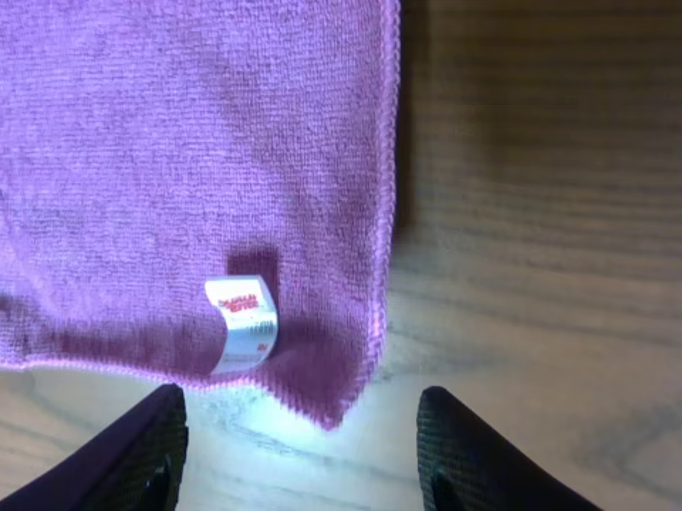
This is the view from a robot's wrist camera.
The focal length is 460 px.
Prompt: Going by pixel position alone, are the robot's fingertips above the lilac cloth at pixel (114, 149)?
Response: Nope.

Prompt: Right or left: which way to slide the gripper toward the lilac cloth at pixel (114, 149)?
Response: left

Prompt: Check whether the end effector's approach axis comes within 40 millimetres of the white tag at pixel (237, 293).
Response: Yep.

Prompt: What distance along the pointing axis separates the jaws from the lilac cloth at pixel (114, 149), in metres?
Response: 0.078

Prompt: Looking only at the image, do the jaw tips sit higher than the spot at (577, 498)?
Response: Yep.

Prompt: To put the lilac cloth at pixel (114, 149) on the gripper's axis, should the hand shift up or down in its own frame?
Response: up

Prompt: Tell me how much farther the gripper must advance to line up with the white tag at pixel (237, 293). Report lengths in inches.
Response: 2.5

